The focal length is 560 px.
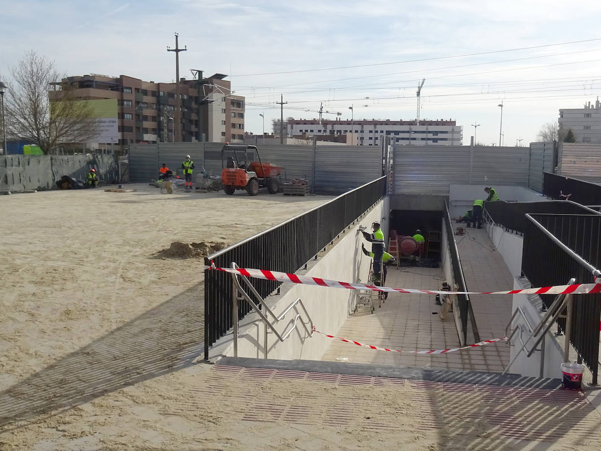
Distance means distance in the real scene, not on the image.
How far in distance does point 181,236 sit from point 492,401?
30.5 feet

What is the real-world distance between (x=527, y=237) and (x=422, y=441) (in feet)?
17.5

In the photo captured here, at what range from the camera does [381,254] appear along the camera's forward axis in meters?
15.2

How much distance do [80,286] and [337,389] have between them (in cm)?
518

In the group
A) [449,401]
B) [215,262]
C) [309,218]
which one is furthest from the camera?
[309,218]

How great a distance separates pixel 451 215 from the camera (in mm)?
25422

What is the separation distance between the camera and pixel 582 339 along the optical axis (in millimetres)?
4943

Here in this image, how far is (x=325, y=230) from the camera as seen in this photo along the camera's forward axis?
433 inches

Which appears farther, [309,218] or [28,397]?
[309,218]

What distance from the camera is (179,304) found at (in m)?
7.48

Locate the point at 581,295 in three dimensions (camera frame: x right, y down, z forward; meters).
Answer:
(2.62, 0.66, 5.07)

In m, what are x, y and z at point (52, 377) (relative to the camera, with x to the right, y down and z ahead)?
(-2.18, 1.34, 5.01)

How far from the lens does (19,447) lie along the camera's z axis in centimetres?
373

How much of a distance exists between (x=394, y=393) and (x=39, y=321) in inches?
175

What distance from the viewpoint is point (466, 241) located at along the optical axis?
64.3 feet

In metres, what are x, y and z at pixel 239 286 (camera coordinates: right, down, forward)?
(-0.62, 0.62, 5.68)

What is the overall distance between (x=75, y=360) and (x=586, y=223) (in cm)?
640

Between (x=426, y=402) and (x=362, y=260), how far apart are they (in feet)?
38.1

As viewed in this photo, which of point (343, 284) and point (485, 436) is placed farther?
point (343, 284)

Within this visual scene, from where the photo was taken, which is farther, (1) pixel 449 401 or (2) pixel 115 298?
(2) pixel 115 298

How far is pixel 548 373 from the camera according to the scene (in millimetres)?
5640

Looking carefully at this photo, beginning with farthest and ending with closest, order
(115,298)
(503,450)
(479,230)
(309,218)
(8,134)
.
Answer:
(8,134)
(479,230)
(309,218)
(115,298)
(503,450)

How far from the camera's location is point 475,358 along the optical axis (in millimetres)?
9034
